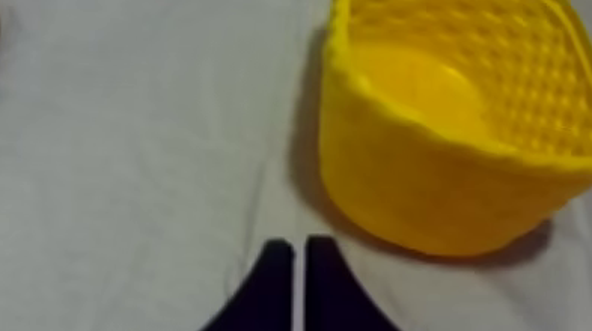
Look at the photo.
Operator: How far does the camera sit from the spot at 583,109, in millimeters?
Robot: 339 mm
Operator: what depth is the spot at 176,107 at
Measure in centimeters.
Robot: 36.1 cm
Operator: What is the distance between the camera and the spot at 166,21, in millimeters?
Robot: 412 mm
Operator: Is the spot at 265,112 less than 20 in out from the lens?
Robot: yes
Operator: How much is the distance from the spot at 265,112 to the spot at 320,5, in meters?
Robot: 0.141 m
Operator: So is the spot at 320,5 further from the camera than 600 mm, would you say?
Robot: no
